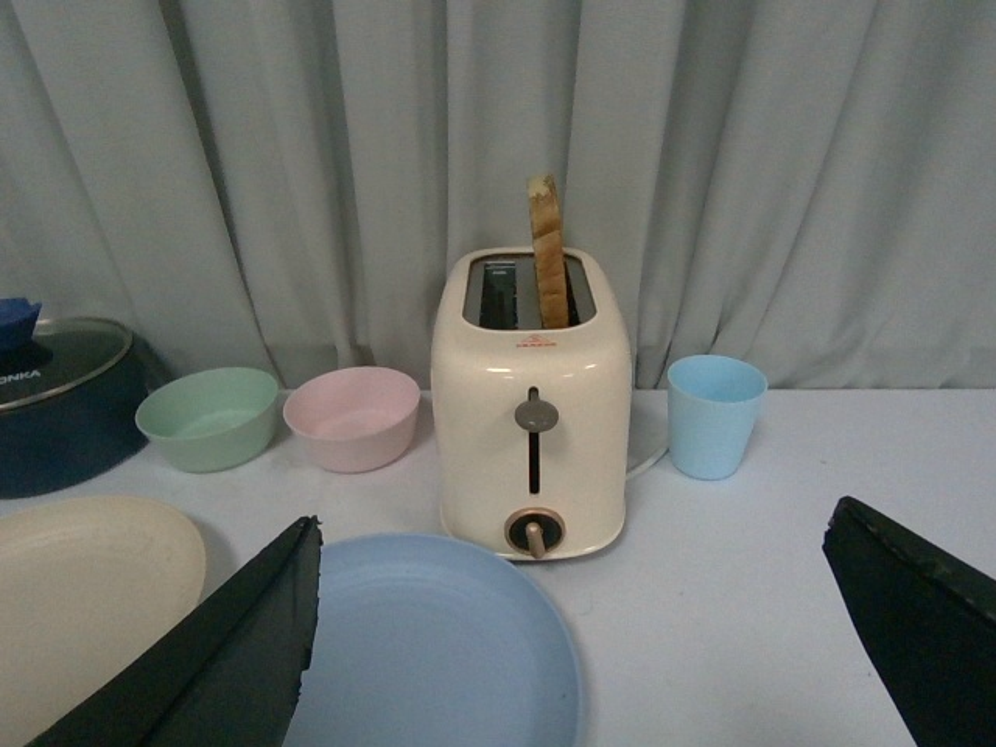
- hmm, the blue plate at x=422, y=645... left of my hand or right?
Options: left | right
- left
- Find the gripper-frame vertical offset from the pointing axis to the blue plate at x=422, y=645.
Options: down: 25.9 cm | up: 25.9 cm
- down: 25.9 cm
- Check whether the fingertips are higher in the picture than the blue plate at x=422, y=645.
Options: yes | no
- yes
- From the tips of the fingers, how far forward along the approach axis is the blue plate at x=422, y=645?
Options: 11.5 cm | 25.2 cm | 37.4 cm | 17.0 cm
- 17.0 cm
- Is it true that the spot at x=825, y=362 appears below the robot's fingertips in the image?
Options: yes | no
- no
